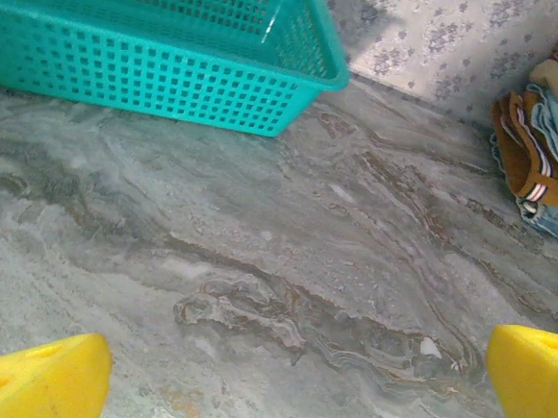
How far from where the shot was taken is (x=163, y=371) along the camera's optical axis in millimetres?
255

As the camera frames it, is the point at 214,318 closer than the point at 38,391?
No

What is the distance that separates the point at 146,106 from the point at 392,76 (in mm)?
398

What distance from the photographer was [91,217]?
12.00 inches

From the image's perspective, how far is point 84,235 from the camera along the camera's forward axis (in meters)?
0.294

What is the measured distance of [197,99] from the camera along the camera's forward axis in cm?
36.5

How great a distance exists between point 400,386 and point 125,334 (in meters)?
0.217

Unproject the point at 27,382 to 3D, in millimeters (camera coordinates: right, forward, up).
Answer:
(-45, 69, -31)

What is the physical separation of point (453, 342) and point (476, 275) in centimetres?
10.0

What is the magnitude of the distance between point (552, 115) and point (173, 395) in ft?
1.803

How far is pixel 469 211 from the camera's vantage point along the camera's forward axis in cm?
47.8

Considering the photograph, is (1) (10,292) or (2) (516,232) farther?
(2) (516,232)

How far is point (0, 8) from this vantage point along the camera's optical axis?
26.2cm

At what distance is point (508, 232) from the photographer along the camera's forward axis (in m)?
0.480

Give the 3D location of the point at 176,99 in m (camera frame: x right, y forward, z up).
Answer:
(-0.098, 0.365, 0.105)

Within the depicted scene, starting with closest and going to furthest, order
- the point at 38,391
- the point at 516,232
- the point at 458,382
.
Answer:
the point at 38,391, the point at 458,382, the point at 516,232

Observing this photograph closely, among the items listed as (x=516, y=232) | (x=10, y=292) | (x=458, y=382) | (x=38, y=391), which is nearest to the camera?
(x=38, y=391)

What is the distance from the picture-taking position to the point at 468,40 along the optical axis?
0.546 metres

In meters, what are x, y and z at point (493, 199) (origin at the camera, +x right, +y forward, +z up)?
(0.298, 0.513, 0.013)

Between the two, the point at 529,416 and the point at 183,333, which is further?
the point at 183,333

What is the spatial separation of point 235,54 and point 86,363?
19.24 inches

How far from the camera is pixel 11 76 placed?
0.334 metres

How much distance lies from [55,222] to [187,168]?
122 millimetres
